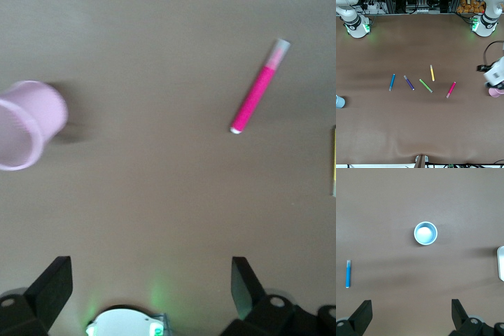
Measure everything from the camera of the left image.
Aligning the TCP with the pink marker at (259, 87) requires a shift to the right.
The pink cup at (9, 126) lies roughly 329 millimeters from the fingertips.
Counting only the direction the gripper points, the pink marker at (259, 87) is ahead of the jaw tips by 221 millimeters.
